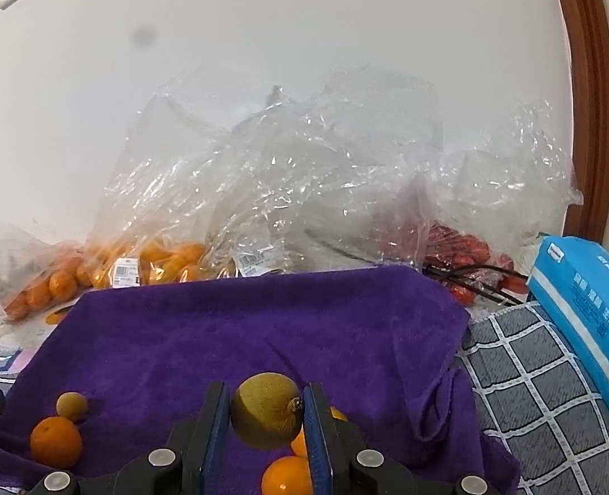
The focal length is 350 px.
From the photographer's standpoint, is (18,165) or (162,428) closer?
(162,428)

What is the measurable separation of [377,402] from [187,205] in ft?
0.926

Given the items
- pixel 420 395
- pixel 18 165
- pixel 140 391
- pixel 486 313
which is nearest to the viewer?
pixel 420 395

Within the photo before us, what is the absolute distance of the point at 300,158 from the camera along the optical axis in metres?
0.295

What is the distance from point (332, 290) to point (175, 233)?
19.2 cm

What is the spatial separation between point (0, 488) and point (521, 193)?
564mm

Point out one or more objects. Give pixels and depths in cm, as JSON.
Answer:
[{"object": "small brownish fruit", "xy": [72, 406], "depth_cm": 19.2}, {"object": "round yellow-green fruit", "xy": [267, 418], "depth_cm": 9.9}, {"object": "orange", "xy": [56, 442], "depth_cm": 15.2}]

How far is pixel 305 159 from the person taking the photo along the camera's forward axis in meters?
0.293

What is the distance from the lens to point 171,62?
36.4 centimetres

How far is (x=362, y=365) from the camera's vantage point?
235mm

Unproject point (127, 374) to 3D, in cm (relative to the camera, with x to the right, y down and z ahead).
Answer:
(-14.4, 10.1, 24.4)

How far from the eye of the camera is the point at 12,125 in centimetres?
36.7

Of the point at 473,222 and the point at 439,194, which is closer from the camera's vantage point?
the point at 473,222

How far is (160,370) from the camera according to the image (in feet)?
0.807

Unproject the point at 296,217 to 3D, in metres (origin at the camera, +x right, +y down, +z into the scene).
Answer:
(-0.006, -0.026, 0.306)

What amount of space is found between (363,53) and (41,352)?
0.463m

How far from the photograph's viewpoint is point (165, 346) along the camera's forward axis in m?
0.274

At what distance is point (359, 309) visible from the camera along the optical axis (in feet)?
0.941
